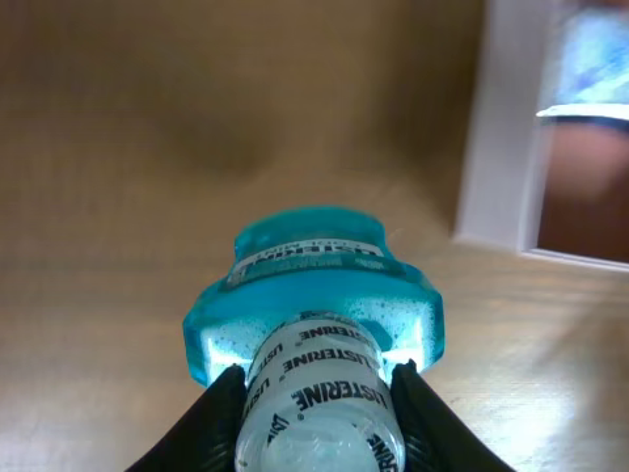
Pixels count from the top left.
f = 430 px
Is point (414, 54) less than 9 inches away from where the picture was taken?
No
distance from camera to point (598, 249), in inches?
About 12.7 inches
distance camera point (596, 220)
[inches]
About 12.7 inches
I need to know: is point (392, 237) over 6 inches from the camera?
Yes
